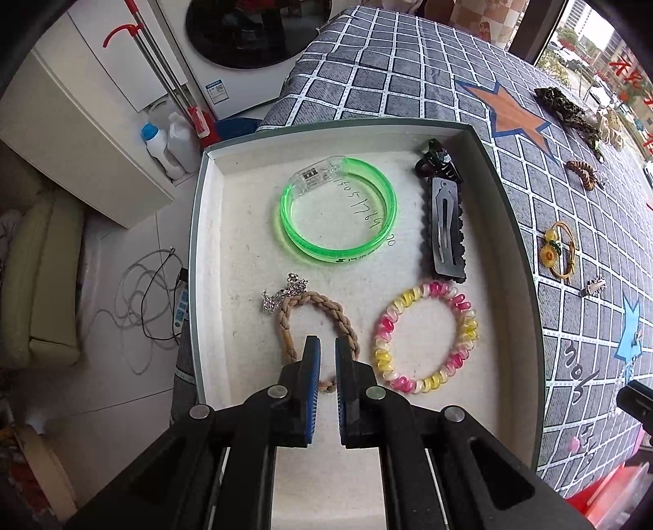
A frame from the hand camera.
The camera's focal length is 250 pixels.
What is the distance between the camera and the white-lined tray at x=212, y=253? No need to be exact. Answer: approx. 164mm
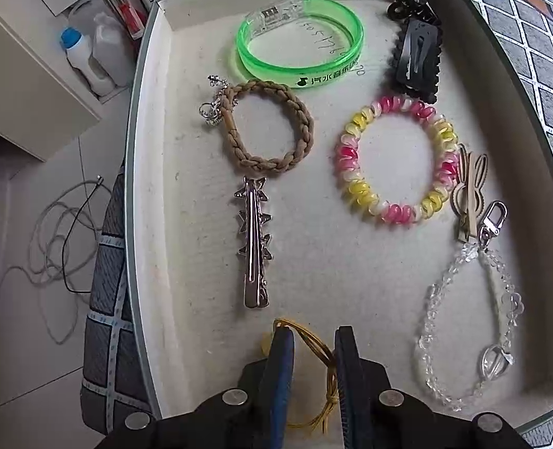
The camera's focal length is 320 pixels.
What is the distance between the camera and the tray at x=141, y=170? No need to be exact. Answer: approx. 153mm
